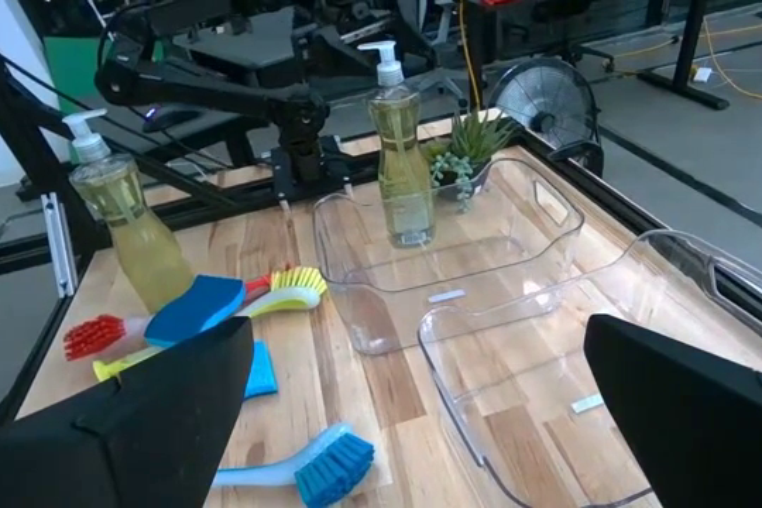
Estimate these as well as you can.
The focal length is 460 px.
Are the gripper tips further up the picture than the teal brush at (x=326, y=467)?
Yes.

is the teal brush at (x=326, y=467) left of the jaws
yes

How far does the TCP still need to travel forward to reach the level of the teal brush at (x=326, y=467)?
Close to 17.1 cm.

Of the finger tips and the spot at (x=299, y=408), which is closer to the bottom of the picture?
The spot at (x=299, y=408) is closer to the bottom edge than the finger tips.

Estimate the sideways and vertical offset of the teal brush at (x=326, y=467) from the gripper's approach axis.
It's 5.5 cm left and 21.7 cm down.

